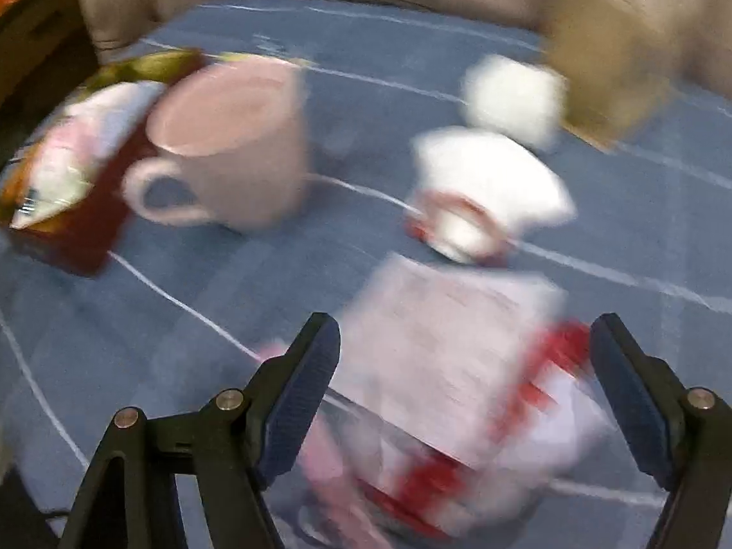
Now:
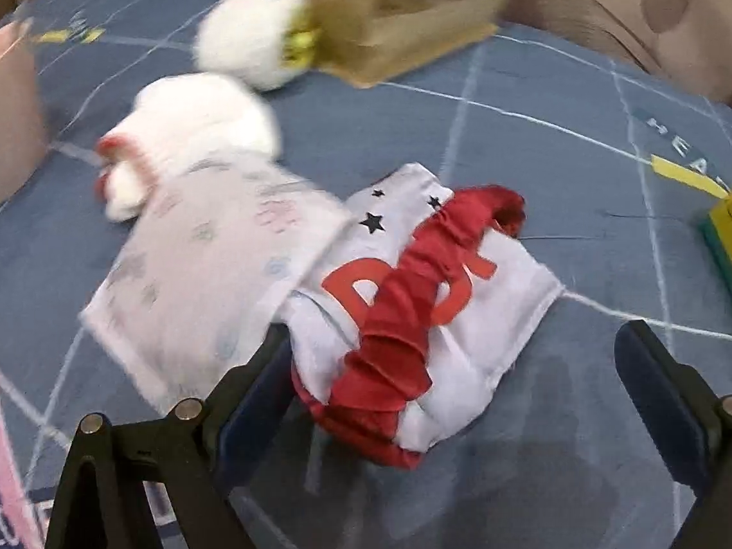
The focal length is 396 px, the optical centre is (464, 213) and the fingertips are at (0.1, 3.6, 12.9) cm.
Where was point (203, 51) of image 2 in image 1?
[477, 110]
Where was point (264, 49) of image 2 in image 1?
[535, 117]
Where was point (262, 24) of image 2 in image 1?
[533, 96]
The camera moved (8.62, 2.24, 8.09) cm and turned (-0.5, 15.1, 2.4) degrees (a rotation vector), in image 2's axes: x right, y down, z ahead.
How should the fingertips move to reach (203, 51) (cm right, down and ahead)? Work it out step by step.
Match in image 1: (477, 110)
Lens distortion: too large to triangulate
Estimated depth ≈ 17.8 cm
Right of the camera ≈ -15.1 cm
Down from the camera ≈ -9.4 cm
From the fingertips = (right, down, depth) - fingertips = (-15.1, -9.4, 17.8) - (0.1, 3.6, 12.9) = (-15.2, -13.0, 4.9) cm
Would closing now pinch that exact spot? no
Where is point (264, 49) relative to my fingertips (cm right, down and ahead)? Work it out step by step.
Match in image 1: (535, 117)
Lens distortion: too large to triangulate
Estimated depth ≈ 18.3 cm
Right of the camera ≈ -10.9 cm
Down from the camera ≈ -8.9 cm
From the fingertips = (right, down, depth) - fingertips = (-10.9, -8.9, 18.3) - (0.1, 3.6, 12.9) = (-11.0, -12.5, 5.4) cm
Would closing now pinch that exact spot? no
